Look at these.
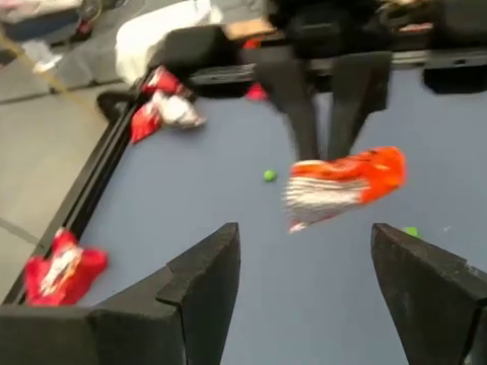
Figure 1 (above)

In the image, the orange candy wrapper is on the right.
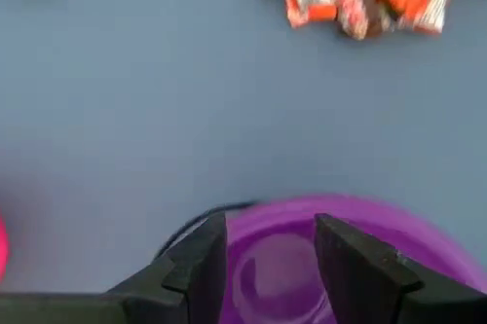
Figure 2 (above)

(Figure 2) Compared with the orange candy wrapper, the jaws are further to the left in the image.
